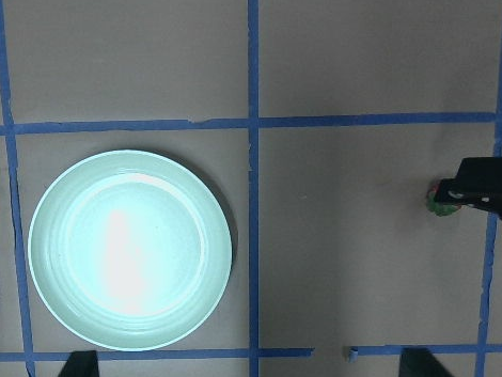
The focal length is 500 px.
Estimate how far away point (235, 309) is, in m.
0.52
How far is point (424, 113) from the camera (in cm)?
48.0
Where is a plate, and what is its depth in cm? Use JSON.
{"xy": [131, 246], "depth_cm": 49.9}
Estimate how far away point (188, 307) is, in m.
0.51
